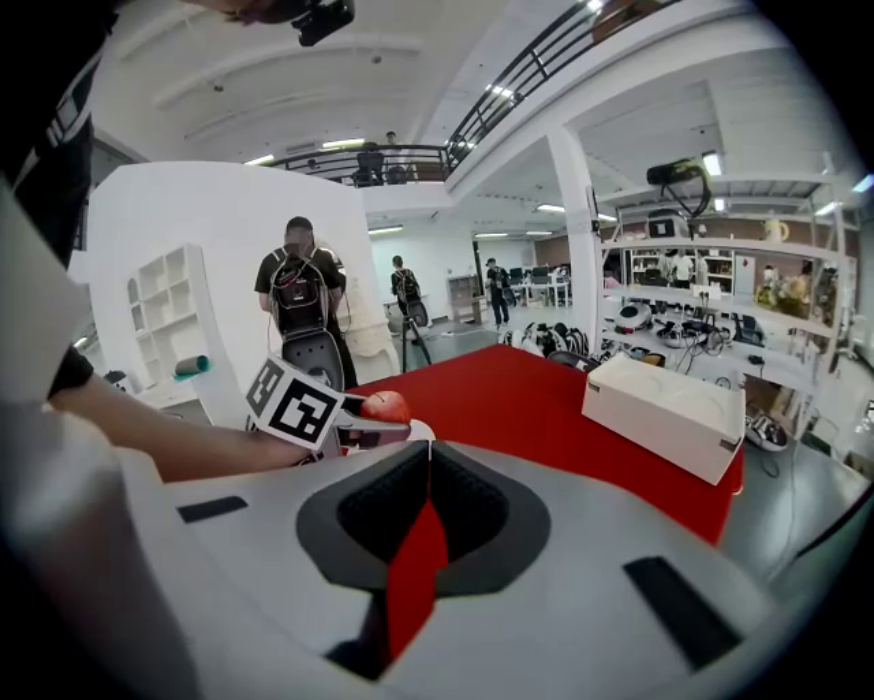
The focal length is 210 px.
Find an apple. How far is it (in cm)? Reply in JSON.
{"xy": [385, 404], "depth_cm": 29.3}
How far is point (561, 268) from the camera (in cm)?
497.9
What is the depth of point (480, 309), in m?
5.059
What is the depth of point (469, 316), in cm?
526.4
